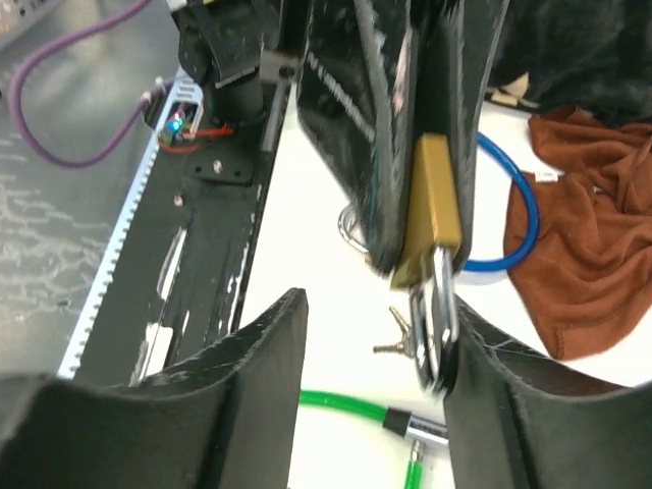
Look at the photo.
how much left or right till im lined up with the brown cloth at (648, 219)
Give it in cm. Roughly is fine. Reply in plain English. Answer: It comes to 30 centimeters right.
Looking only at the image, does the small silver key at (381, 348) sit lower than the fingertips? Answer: Yes.
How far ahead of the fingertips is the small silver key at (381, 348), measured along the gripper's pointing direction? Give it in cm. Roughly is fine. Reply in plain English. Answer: The small silver key at (381, 348) is 9 centimeters ahead.
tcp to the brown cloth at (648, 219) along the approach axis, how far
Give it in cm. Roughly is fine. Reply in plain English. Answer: 24 centimeters more.
